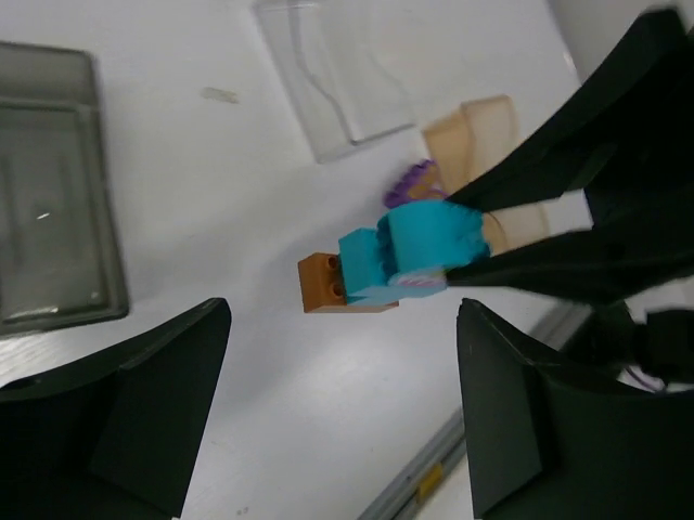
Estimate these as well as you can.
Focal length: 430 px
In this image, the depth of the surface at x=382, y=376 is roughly 16.2 in.
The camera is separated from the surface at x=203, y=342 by 5.1 in.
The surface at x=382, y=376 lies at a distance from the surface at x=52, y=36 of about 14.9 in.
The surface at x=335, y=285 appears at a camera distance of 9.7 in.
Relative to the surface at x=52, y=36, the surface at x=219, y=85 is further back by 2.4 in.
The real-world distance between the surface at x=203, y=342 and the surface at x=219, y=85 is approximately 11.5 in.
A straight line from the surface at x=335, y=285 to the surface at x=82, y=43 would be 10.2 in long.
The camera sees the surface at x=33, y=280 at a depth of 10.9 in.
